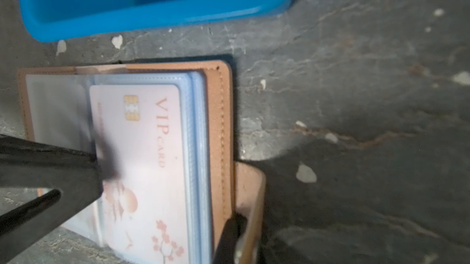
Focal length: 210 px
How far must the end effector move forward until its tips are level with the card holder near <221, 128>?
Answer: Roughly 0.6in
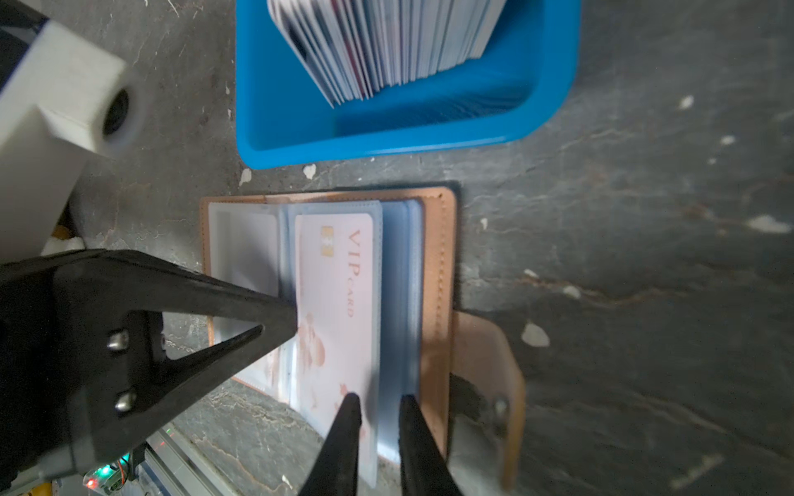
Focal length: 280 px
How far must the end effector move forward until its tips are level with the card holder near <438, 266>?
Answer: Roughly 1.0in
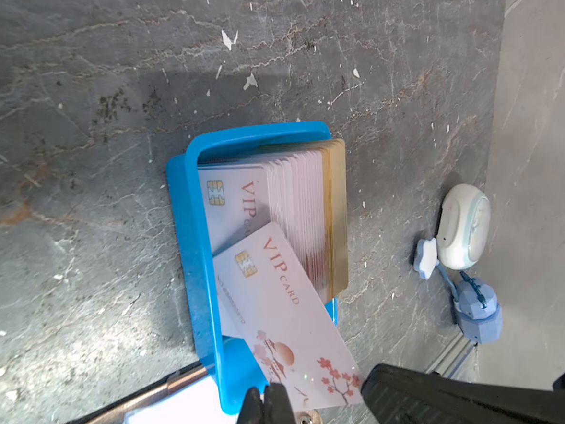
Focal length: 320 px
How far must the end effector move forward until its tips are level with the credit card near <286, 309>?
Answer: Roughly 2.0in
